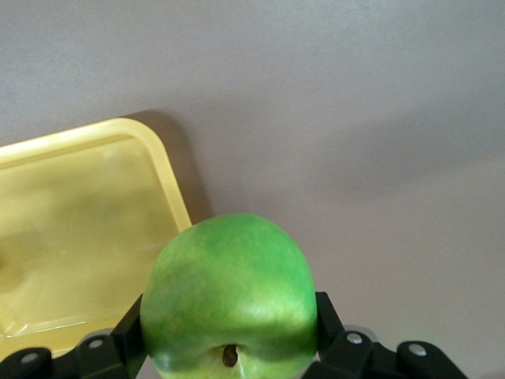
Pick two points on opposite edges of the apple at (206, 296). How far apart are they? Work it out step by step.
Physical size ≈ 7.2 cm
Endpoints: (143, 296), (314, 296)
Size in the image = 314 - 143 = 171 px
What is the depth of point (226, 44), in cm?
26.9
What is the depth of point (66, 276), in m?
0.361
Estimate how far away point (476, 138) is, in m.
0.307
